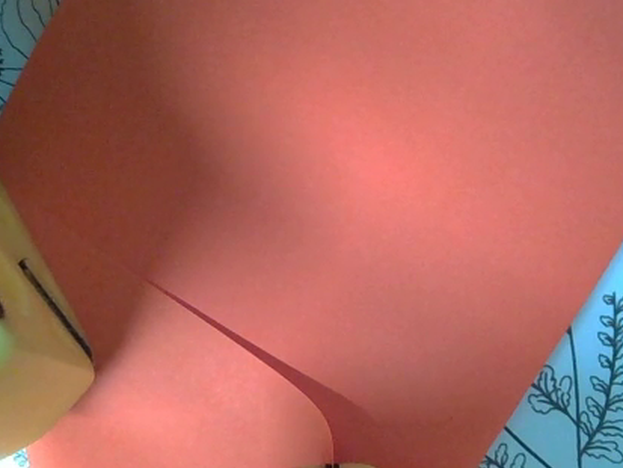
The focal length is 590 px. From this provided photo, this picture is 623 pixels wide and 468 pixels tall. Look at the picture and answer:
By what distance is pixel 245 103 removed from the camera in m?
0.10

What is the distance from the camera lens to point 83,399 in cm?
9.8

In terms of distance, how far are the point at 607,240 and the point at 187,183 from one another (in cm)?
6.8

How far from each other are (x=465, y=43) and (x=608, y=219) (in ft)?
0.12

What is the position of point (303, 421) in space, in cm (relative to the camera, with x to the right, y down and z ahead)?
(-0.1, 3.0, 9.3)

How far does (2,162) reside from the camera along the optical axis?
0.336 feet

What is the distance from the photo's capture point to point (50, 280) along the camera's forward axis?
96mm

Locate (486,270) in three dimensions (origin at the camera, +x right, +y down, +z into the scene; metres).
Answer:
(0.028, 0.006, 0.093)

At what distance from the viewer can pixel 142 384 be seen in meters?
0.10

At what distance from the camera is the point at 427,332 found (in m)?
0.09

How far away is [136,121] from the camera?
0.331 ft

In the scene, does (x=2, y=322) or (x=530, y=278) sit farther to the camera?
(x=530, y=278)

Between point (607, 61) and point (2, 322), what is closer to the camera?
point (2, 322)

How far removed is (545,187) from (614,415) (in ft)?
0.12

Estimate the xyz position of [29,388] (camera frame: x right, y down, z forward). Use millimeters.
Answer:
(-35, 19, 72)

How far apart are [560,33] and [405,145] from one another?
0.03 meters

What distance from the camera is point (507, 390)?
0.09m

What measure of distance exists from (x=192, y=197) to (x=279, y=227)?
0.61 inches

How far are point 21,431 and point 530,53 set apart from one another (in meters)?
0.10

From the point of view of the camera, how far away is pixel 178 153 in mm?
100
